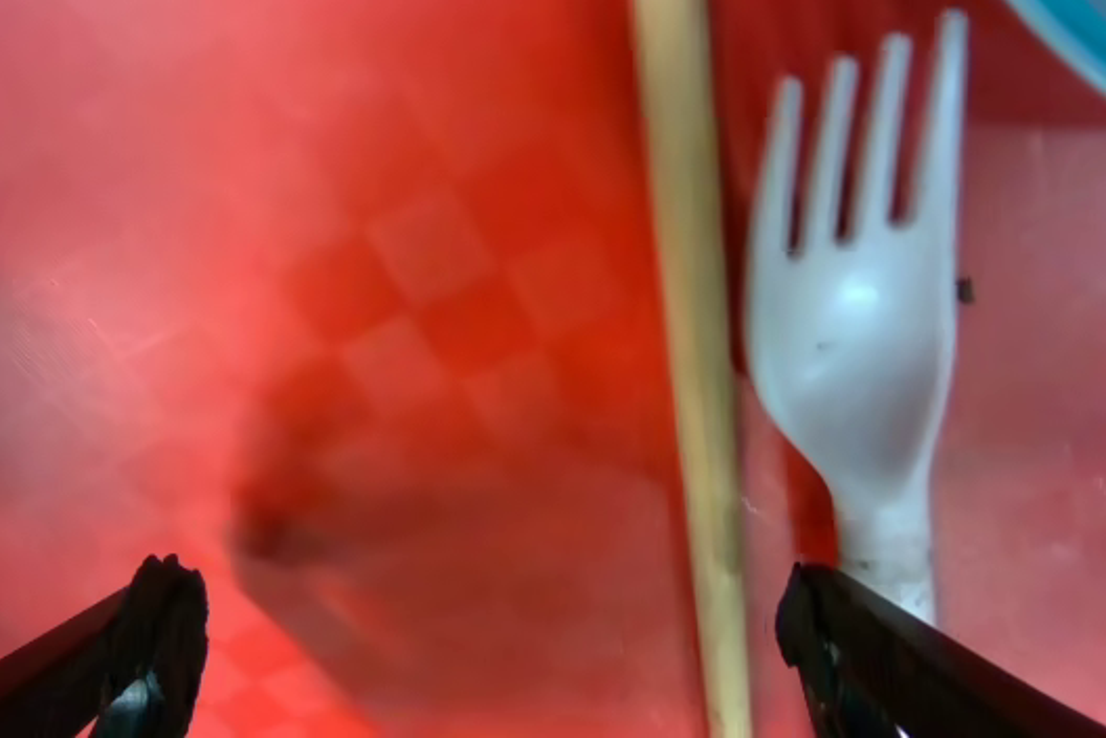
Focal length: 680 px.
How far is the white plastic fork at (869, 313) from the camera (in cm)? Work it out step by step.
Actual size ≈ 2.6 cm
Opposite edges: (746, 308), (953, 317)
Apparent size = √((953 − 746)² + (317 − 308)²) = 207 px
Depth = focal length × actual size ÷ apparent size = 680 × 2.6 ÷ 207 = 8.5 cm
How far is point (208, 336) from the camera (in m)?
0.090
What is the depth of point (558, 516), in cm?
10.8
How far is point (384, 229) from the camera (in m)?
0.085
